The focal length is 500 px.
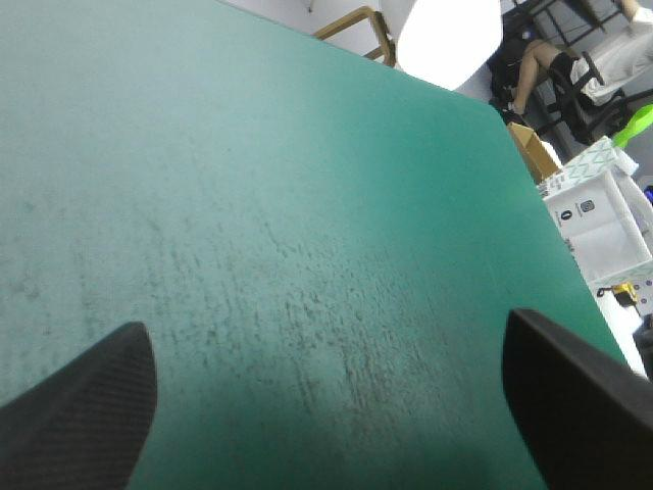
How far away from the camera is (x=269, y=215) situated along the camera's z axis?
432mm

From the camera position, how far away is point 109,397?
0.097m

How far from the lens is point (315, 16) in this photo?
2.492m

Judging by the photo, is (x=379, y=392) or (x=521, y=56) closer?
(x=379, y=392)

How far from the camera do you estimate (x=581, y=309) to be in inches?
32.28

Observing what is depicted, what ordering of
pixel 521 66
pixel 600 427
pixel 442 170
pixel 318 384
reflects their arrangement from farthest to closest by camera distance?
pixel 521 66, pixel 442 170, pixel 318 384, pixel 600 427

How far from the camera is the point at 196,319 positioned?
0.338 metres

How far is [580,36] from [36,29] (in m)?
5.071

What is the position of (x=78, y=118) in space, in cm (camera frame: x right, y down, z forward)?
(-16.7, -6.9, 34.7)

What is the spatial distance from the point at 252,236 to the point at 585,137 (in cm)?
464.1

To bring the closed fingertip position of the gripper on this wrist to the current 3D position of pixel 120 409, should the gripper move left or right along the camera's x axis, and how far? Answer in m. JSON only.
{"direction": "left", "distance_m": 0.042}

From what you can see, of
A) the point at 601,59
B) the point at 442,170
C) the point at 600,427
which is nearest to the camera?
the point at 600,427

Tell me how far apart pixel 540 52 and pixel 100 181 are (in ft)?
15.594

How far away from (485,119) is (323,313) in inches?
26.03

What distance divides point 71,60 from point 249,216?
0.561ft

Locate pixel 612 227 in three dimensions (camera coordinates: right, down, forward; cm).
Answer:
(79.3, 2.0, 139.6)

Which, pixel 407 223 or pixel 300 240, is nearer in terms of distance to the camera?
pixel 300 240

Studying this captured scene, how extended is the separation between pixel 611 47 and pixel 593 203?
3.053m

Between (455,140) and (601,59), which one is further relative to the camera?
(601,59)

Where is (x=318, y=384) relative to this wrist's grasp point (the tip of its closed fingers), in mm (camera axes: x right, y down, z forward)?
(-5, 93, 262)

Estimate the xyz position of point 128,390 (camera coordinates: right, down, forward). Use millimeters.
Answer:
(-40, 35, 105)

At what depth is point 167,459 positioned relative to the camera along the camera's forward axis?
0.285 meters

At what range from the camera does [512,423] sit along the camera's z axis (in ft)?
1.747

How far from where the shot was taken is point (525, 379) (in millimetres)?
108

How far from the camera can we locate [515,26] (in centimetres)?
454.5

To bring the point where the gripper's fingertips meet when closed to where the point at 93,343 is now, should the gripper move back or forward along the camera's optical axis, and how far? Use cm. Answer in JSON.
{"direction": "forward", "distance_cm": 16.7}

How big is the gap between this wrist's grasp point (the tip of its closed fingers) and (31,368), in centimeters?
21.1
